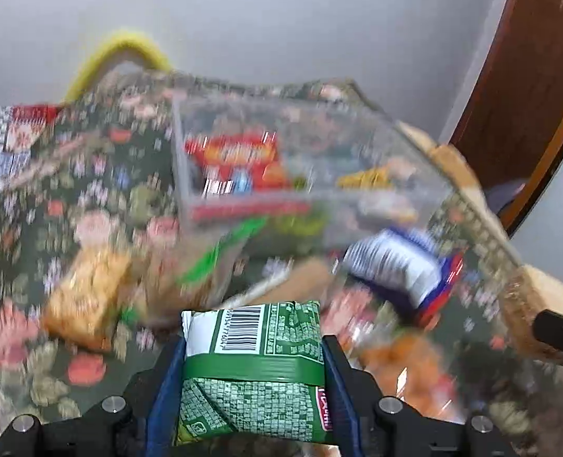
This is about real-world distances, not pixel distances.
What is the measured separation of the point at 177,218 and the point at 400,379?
0.23 meters

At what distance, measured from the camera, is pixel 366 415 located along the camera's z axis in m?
0.07

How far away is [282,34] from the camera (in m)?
1.30

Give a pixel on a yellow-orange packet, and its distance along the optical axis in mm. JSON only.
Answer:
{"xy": [92, 294], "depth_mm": 184}

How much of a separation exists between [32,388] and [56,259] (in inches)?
4.26

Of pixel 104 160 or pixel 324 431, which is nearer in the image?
pixel 324 431

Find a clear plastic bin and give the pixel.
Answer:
[295, 174]

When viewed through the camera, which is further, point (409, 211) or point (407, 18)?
point (407, 18)

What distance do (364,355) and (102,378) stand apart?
171 mm

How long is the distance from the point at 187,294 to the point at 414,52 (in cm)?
197.8

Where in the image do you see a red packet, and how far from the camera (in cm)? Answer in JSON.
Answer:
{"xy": [238, 153], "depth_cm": 28.8}

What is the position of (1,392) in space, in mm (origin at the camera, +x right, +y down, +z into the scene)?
(-183, 103, 129)

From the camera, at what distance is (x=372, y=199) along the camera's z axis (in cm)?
25.6

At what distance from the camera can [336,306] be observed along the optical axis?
0.23 m

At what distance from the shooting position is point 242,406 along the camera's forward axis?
8.7cm

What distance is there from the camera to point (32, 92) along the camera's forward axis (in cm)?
97.2

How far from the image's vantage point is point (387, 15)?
4.471 feet

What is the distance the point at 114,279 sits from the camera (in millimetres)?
199

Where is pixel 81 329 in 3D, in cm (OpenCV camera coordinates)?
(-12.6, 6.2, 16.7)

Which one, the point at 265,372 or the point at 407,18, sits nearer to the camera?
the point at 265,372

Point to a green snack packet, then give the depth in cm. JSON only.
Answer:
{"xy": [254, 373], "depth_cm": 9.3}
